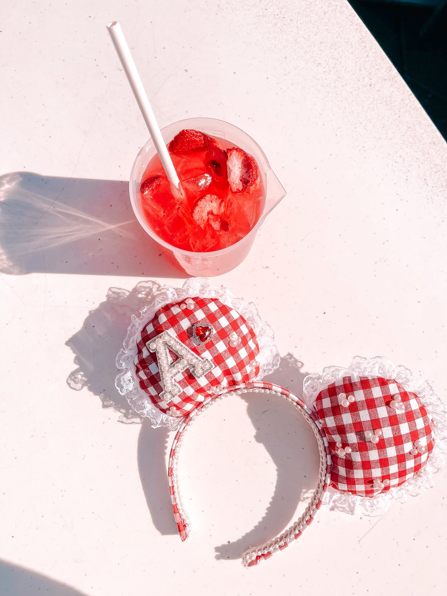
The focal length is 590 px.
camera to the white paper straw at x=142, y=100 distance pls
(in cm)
approximately 34.8 centimetres
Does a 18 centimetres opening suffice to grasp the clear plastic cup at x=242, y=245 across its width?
yes
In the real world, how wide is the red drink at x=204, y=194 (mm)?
approximately 91 millimetres
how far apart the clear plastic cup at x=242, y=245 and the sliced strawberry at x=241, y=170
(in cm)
approximately 5.4 centimetres
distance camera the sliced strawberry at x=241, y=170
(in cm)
approximately 42.5 centimetres
